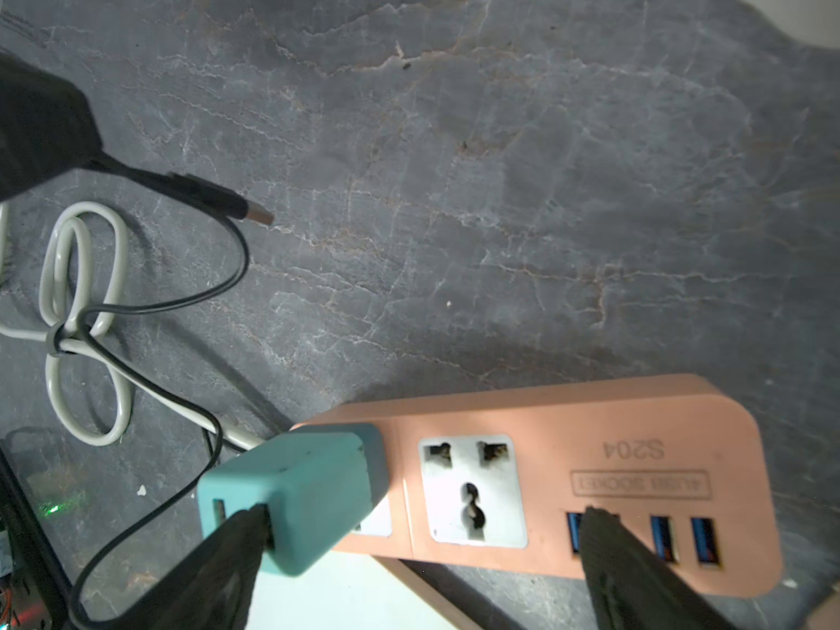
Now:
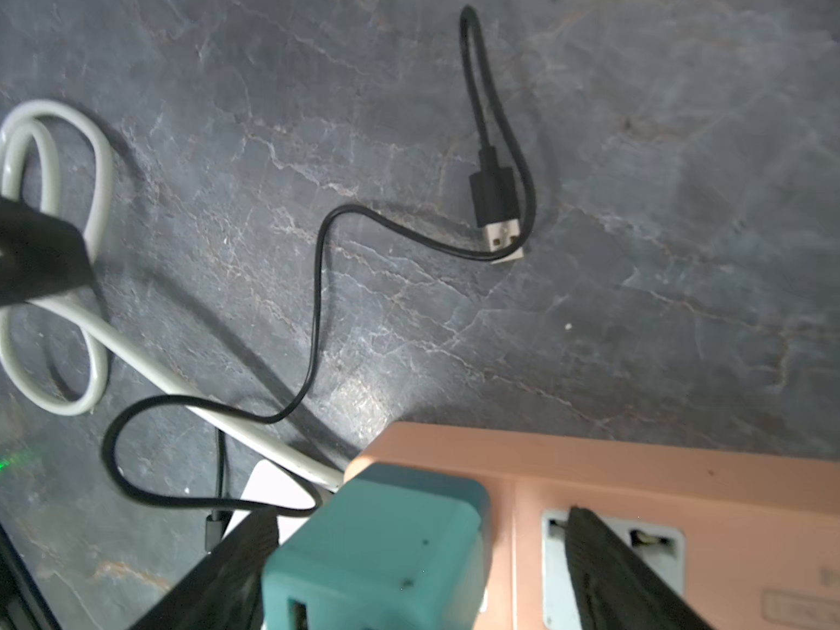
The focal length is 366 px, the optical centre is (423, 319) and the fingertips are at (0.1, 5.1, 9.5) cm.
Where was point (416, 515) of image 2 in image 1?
[310, 441]
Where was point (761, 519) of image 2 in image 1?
[558, 414]
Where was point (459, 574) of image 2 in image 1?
[341, 479]
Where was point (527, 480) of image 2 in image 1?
[405, 418]
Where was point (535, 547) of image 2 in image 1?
[417, 472]
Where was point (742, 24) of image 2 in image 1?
[526, 63]
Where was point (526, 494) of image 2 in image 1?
[405, 429]
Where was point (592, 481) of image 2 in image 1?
[447, 411]
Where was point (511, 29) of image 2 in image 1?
[381, 94]
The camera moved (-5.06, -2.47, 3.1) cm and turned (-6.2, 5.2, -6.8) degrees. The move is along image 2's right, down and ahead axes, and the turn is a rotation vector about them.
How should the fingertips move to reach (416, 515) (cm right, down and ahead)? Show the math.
Match in image 1: (310, 441)
Lens distortion: small
Corrected for the turn = (310, 441) rotated by (6.2, -5.2, 6.8) degrees = (265, 386)
Shift in x = 265 - 416 = -151 px
Pixels from centre = 265 - 423 = -158 px
Depth = (focal length * move right - pixels from centre * move ahead) / shift = (366 * (-5.06) - (-158) * 3.1) / (-151) = (-1851.96 - (-489.8)) / (-151) = -1362.16 / (-151) = 9.0 cm
Right of the camera ~ -0.2 cm
Down from the camera ~ 4.5 cm
From the fingertips = (right, down, depth) - fingertips = (-0.2, 4.5, 9.0) - (0.1, 5.1, 9.5) = (-0.3, -0.6, -0.5) cm
Between the fingers? yes
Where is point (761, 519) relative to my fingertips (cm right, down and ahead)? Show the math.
Match in image 1: (558, 414)
Lens distortion: small
Corrected for the turn = (558, 414) rotated by (6.2, -5.2, 6.8) degrees = (510, 383)
Shift in x = 510 - 761 = -251 px
Pixels from centre = 510 - 423 = 87 px
Depth = (focal length * move right - pixels from centre * move ahead) / shift = (366 * (-5.06) - 87 * 3.1) / (-251) = (-1851.96 - 269.7) / (-251) = -2121.66 / (-251) = 8.5 cm
Right of the camera ~ 7.9 cm
Down from the camera ~ 4.3 cm
From the fingertips = (right, down, depth) - fingertips = (7.9, 4.3, 8.5) - (0.1, 5.1, 9.5) = (7.8, -0.8, -1.0) cm
Between the fingers? no
